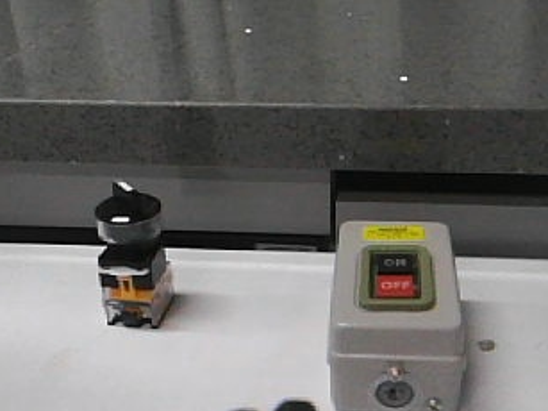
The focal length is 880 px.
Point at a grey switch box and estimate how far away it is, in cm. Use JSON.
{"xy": [397, 335], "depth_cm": 37.3}
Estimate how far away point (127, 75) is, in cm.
55.0
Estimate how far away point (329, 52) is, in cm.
58.6
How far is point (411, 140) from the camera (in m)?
0.487
